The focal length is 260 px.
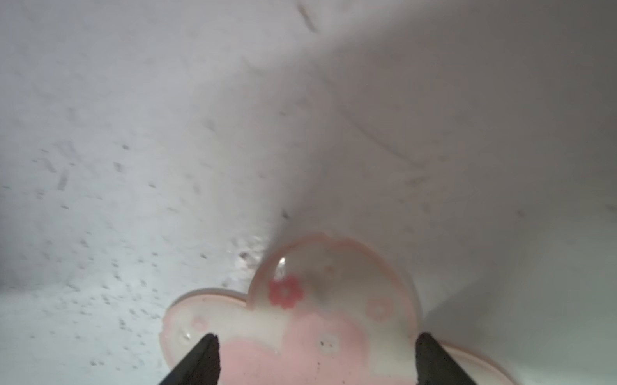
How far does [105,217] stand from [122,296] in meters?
0.039

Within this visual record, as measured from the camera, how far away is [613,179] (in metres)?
0.068

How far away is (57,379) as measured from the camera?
0.542ft

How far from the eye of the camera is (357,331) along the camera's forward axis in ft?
0.330

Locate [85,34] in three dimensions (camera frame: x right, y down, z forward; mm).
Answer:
(-78, -52, 95)

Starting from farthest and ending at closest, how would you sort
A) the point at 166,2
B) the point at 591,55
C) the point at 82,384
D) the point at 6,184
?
the point at 82,384 > the point at 6,184 > the point at 166,2 > the point at 591,55

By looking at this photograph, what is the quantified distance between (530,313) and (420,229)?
4.5 cm

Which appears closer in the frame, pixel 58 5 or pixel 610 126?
pixel 610 126

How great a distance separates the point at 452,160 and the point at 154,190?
0.108 m

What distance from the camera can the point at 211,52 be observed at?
0.282ft

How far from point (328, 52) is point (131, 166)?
0.086m

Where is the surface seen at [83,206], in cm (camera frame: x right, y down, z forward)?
(-9.8, 0.6, 11.8)

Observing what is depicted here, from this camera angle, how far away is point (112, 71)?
0.096 m

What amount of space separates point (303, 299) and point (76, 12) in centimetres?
12.5

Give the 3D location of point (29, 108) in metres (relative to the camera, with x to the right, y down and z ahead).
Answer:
(-0.112, -0.032, 0.110)

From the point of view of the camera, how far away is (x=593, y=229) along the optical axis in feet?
0.237

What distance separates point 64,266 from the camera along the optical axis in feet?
0.437

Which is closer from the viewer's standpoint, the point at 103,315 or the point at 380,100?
the point at 380,100

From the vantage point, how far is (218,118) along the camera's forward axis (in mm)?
91

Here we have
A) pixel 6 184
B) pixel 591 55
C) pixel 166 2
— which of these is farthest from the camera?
pixel 6 184

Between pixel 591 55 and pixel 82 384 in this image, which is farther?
pixel 82 384

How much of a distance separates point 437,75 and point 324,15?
0.036 m

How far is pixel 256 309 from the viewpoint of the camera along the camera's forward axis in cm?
11.0
